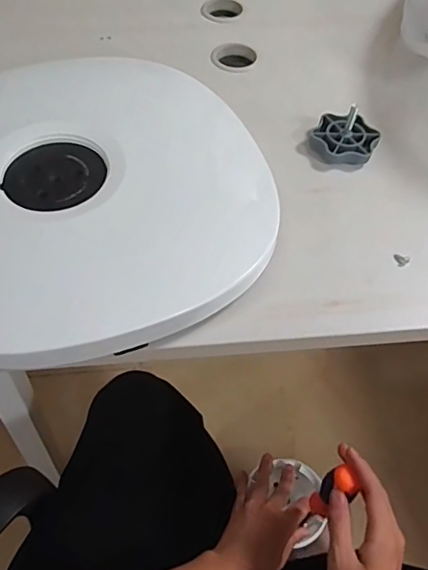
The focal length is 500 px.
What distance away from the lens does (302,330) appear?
1.530 ft

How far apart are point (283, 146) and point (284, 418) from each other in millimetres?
752

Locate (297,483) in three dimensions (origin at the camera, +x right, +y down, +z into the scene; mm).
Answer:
(107, 258, 658)

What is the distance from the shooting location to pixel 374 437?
115.0 cm

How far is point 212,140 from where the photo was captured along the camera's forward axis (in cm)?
53.7

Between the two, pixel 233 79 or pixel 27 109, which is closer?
pixel 27 109

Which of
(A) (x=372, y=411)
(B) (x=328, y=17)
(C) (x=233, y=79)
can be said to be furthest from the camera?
(A) (x=372, y=411)

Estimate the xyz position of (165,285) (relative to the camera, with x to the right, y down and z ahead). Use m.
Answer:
(-0.048, 0.000, 0.483)

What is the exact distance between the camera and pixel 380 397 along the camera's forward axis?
118.6 centimetres

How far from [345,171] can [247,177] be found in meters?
0.130

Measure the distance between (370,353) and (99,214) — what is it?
0.918 metres

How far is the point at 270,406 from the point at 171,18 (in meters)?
0.837

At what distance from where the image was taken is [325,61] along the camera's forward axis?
0.690 meters

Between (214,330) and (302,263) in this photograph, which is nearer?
(214,330)

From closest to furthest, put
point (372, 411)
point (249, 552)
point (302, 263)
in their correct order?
1. point (302, 263)
2. point (249, 552)
3. point (372, 411)

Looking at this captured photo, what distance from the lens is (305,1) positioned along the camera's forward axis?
2.534 ft

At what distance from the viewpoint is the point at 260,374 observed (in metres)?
1.209

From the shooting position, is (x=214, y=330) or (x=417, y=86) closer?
(x=214, y=330)

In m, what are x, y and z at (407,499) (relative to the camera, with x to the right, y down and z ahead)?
(0.403, 0.450, 1.075)

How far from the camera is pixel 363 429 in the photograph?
1.161 m

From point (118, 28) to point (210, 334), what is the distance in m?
0.511

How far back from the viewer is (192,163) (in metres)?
0.513

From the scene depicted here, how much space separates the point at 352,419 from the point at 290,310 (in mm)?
794
